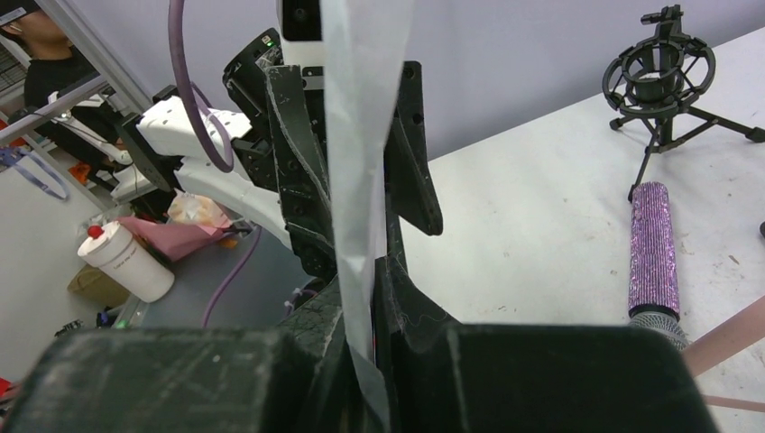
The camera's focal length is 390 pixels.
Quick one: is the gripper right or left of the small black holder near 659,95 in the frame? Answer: Left.
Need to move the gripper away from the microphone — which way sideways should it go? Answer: Left.
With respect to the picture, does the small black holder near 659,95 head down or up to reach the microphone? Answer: Down.
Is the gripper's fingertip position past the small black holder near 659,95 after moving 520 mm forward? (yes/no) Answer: Yes.
